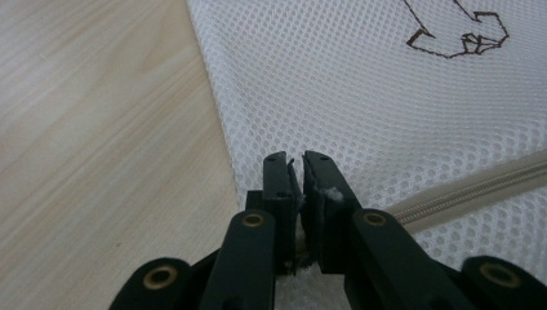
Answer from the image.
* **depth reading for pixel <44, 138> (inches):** 5.1
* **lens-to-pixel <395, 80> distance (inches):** 5.4
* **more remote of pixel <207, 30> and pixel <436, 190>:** pixel <207, 30>
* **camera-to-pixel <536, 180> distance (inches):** 3.8
